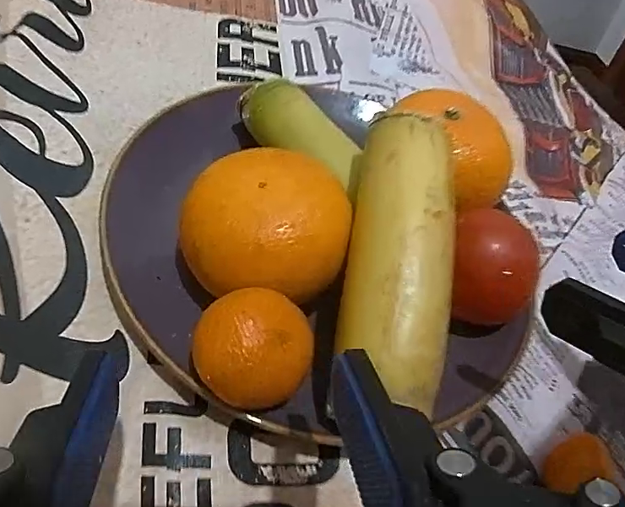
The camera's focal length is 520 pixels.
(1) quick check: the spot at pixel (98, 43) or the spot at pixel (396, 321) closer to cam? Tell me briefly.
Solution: Closer: the spot at pixel (396, 321)
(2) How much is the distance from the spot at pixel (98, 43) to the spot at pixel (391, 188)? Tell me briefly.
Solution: Straight line: 20.6 cm.
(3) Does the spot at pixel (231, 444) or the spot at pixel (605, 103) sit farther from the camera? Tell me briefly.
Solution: The spot at pixel (605, 103) is the more distant one.
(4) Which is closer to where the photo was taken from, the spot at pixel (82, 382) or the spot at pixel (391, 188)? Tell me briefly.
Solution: Going with the spot at pixel (82, 382).
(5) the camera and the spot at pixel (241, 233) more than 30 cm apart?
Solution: no
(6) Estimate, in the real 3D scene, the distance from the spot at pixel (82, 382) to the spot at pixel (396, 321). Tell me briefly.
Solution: About 9.0 cm, straight-line.
